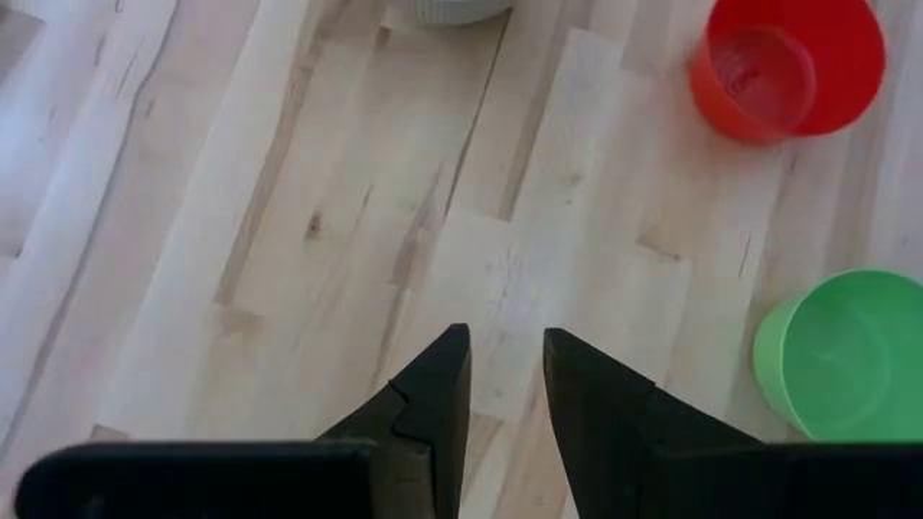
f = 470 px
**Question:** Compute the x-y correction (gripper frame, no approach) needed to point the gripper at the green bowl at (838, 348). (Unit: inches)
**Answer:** 9.9 in to the right; 4.3 in down.

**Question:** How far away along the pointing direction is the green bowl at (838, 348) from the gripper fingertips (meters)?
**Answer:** Roughly 0.189 m.

